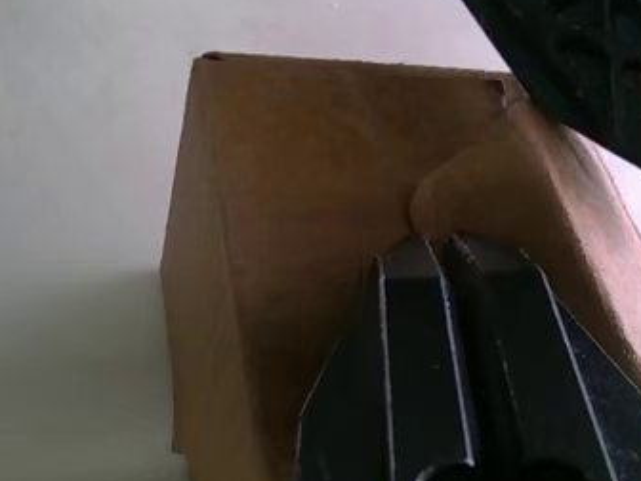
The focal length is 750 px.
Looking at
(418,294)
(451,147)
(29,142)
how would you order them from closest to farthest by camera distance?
(418,294)
(451,147)
(29,142)

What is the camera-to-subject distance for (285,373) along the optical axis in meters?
0.090

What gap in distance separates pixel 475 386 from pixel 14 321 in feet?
0.322

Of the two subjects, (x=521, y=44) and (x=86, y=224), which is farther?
(x=86, y=224)

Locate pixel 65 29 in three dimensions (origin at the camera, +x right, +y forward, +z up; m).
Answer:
(-0.060, 0.180, 0.050)

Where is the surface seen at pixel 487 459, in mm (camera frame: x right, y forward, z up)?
(14, 63, -19)

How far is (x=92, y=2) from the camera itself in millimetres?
186

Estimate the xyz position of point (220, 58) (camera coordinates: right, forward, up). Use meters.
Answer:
(-0.015, 0.114, 0.028)

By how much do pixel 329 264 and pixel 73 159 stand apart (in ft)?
0.271

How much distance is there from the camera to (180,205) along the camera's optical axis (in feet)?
0.426

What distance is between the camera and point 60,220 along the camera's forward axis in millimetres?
152

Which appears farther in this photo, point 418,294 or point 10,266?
point 10,266

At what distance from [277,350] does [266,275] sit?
1.1cm

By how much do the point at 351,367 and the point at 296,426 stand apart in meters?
0.018

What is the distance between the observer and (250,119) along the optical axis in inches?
4.33

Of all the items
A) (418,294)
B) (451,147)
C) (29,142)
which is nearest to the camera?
(418,294)

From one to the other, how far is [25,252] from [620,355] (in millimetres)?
110

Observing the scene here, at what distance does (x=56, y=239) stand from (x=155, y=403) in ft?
0.128

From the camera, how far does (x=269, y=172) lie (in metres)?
0.106

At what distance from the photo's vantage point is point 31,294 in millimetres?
142

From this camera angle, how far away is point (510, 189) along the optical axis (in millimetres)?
103

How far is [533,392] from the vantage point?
63 millimetres
